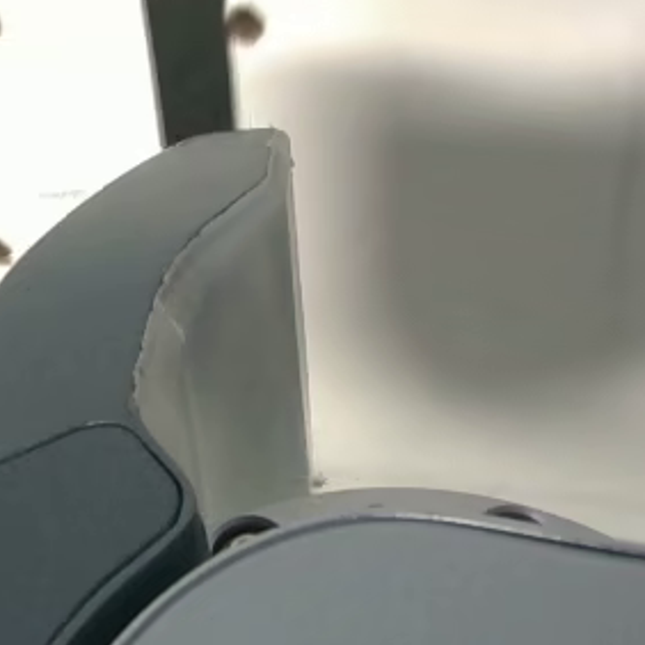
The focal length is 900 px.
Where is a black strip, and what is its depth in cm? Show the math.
Pixel: (186, 60)
Edges: (152, 64), (229, 57)
Apparent size = sqrt((229 - 152)^2 + (64 - 57)^2) = 77 px
True size: about 1.9 cm
Depth = focal length * true size / apparent size = 900 * 1.9 / 77 = 22.2 cm
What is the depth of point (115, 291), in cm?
8.7
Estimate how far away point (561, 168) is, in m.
0.208
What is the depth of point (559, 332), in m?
0.232
